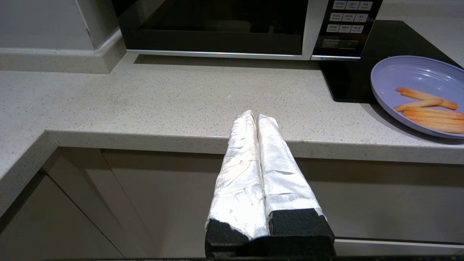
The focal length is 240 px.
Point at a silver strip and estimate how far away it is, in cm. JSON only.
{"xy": [316, 57], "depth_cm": 48.1}
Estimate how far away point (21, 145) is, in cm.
36.1
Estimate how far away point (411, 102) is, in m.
0.401
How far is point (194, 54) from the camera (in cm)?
49.5
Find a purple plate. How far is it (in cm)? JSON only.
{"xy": [421, 73], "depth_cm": 44.3}
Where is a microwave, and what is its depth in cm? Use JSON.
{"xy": [306, 30], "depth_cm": 44.2}
